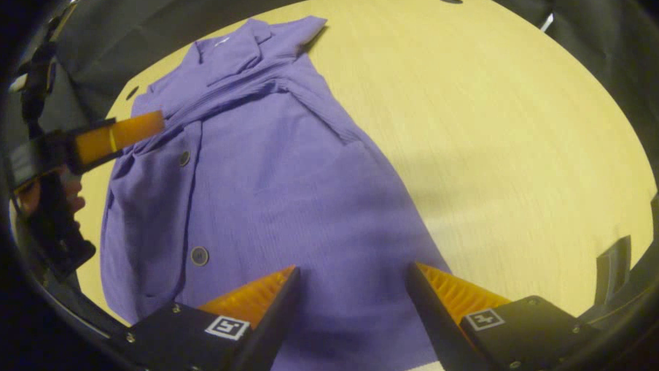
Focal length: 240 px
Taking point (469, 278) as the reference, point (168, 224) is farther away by 5.1 cm.
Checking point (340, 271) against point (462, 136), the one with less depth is point (340, 271).
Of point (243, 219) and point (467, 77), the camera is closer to point (243, 219).
